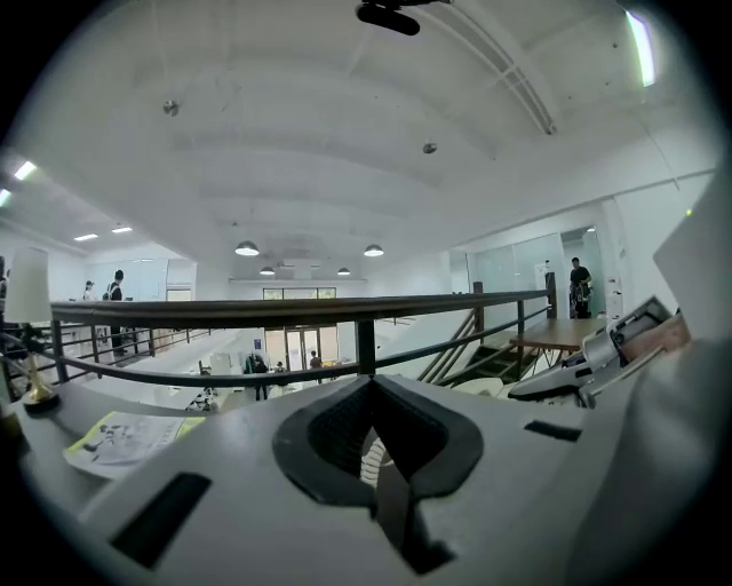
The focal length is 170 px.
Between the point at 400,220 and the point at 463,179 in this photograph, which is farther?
the point at 400,220

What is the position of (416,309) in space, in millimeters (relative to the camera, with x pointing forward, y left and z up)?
(685, -199, -75)

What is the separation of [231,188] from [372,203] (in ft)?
11.08

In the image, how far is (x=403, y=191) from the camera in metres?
3.78

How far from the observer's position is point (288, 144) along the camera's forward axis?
230.3 centimetres

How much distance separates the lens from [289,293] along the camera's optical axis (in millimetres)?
6691

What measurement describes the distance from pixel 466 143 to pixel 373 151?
168.4 cm

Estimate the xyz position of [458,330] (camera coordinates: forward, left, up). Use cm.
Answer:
(295.3, -167.1, -72.4)

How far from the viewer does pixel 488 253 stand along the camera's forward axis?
4.59 m

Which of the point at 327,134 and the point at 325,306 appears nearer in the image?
the point at 325,306

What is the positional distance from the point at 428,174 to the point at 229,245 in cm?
636.6

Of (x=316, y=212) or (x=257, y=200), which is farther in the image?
(x=316, y=212)

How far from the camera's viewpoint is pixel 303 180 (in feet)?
10.48

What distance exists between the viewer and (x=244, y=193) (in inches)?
125.55

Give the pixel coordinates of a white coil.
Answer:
[373,458]

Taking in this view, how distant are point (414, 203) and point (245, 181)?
4077mm

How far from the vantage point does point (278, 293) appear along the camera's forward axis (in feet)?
21.38

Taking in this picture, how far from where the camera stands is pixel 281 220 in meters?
4.37
